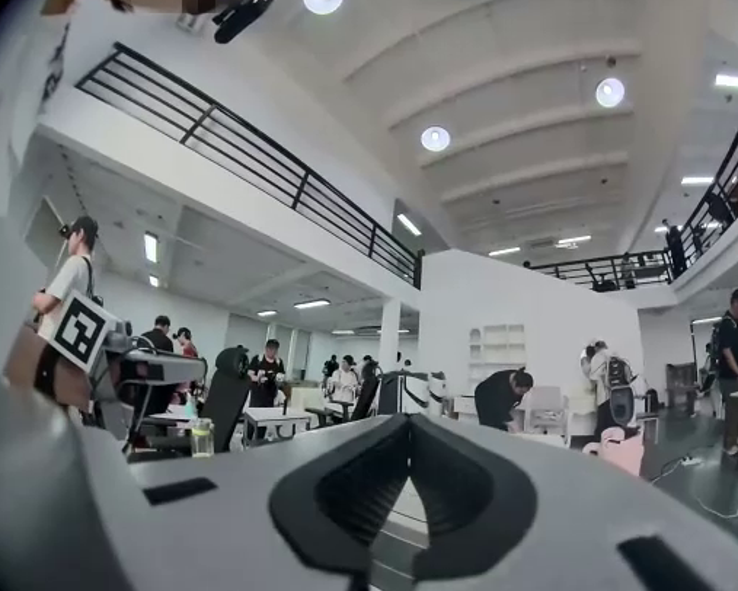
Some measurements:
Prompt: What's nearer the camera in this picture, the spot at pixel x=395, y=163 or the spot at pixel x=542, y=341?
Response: The spot at pixel x=542, y=341 is the nearer one.

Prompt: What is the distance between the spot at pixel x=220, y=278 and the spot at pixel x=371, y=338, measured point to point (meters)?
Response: Somewhere around 3.94 m.

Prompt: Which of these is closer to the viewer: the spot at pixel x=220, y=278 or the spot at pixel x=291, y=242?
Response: It looks like the spot at pixel x=291, y=242 is nearer.

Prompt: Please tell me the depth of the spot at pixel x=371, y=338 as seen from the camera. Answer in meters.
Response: Around 6.00 m.

